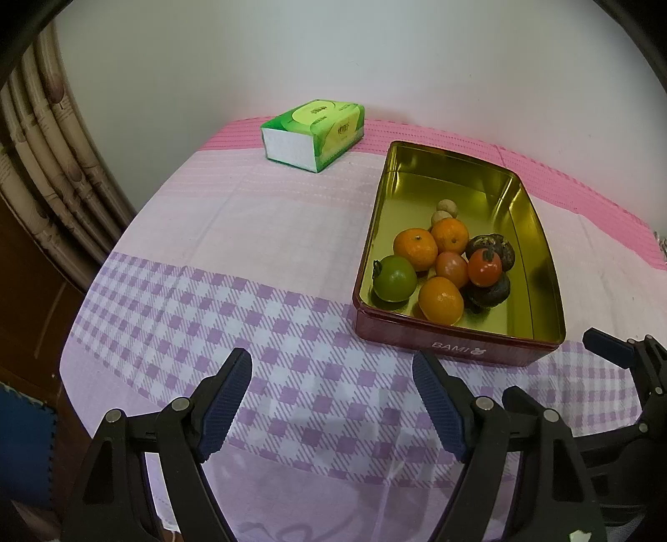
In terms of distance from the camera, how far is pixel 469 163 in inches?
10.58

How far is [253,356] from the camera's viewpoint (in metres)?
0.20

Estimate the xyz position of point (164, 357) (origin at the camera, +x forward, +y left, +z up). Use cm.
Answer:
(19.2, 15.2, -6.8)

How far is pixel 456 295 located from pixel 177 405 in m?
0.19

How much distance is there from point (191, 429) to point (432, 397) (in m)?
0.09

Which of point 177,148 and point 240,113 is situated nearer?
point 240,113

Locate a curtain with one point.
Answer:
[46, 167]

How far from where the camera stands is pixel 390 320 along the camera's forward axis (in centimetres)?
16.2

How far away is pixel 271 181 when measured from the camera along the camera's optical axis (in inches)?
12.49

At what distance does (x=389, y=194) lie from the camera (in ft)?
0.95

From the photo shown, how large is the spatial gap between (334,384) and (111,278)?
1.017 ft

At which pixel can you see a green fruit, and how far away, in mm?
(394, 278), 193 mm

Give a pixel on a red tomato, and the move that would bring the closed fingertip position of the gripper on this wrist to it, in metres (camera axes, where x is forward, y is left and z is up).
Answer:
(485, 266), offset (0.042, -0.118, 0.047)

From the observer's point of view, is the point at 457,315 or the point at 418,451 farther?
the point at 457,315

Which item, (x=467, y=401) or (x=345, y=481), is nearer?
(x=467, y=401)

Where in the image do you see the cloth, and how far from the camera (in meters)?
(232, 257), 0.249 meters

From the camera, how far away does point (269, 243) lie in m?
0.26

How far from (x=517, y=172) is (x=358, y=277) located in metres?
0.40

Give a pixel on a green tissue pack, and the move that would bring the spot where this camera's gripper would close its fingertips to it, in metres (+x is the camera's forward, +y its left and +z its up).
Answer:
(312, 134), offset (0.146, 0.023, 0.214)

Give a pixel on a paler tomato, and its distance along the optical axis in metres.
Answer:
(452, 268), 0.199 metres

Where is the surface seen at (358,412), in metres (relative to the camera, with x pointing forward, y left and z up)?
(0.170, -0.019, -0.094)

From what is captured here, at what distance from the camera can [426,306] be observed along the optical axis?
188 mm

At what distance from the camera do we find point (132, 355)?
0.636ft
